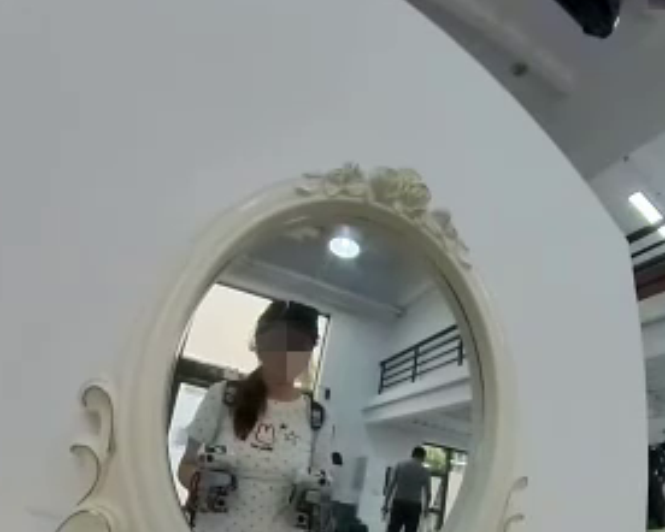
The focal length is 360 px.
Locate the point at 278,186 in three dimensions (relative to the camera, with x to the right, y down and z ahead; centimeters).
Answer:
(-7.5, -11.2, 53.8)

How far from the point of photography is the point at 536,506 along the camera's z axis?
444 mm

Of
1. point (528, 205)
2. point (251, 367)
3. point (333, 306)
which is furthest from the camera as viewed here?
point (528, 205)

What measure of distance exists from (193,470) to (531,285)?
685 millimetres

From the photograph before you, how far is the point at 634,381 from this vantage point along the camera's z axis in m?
0.763

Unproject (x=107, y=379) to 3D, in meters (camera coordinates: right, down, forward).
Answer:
(-0.246, 0.105, 0.358)

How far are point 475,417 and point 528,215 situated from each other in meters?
0.524

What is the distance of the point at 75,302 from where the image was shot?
0.395m

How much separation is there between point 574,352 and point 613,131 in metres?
5.131

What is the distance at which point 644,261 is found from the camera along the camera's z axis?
124.34 inches

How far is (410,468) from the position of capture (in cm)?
45.1

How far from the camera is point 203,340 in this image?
433 mm

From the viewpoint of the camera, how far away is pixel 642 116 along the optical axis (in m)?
3.874

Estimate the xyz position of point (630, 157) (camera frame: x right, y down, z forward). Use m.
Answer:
(3.871, -1.788, 4.224)

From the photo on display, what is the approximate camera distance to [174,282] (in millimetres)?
429

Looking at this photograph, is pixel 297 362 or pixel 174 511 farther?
pixel 297 362

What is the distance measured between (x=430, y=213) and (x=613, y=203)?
5873 mm

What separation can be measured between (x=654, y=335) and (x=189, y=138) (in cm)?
372.4

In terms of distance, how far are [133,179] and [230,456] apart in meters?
0.382

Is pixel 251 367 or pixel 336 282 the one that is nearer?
pixel 251 367

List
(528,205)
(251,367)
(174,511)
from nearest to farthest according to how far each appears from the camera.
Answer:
(174,511)
(251,367)
(528,205)

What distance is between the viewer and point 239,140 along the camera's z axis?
1.888 ft

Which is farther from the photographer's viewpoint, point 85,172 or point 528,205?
point 528,205
